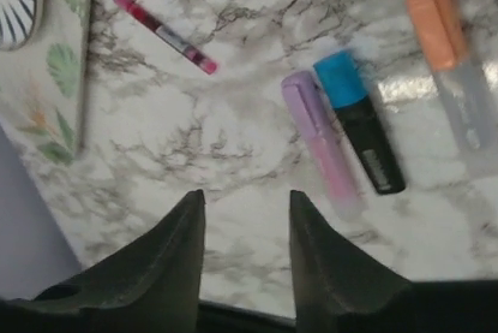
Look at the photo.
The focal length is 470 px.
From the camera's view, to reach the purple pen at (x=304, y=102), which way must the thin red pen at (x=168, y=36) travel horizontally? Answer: right
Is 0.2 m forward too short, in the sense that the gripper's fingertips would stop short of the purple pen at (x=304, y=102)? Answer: no
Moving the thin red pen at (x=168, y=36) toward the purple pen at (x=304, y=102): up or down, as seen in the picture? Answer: down
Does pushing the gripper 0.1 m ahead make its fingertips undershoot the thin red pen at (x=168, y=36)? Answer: yes
